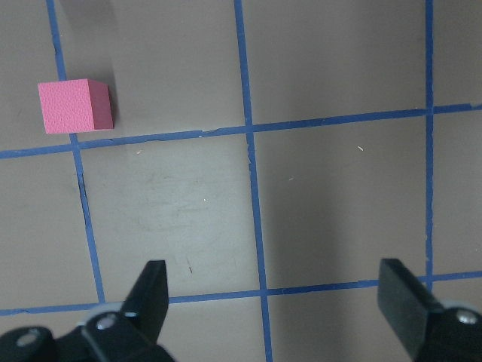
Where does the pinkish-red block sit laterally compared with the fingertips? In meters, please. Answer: left: 0.217
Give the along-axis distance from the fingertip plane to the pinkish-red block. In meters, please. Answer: 0.268
